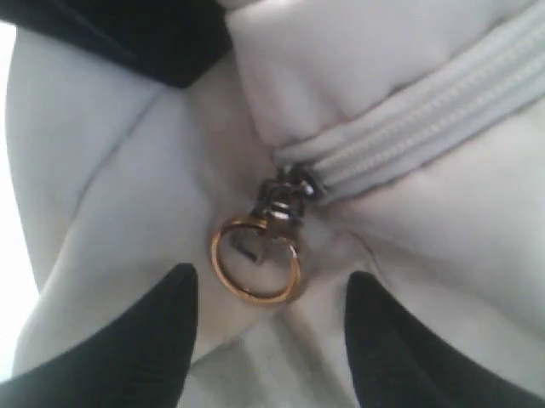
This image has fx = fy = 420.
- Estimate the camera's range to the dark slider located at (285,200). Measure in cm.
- around 10.3 cm
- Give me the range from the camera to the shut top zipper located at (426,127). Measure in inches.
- around 3.6 in
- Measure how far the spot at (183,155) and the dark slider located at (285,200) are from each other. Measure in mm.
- around 31 mm
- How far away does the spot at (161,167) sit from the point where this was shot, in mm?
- around 111 mm
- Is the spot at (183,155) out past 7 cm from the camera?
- yes
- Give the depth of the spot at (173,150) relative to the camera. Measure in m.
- around 0.112 m
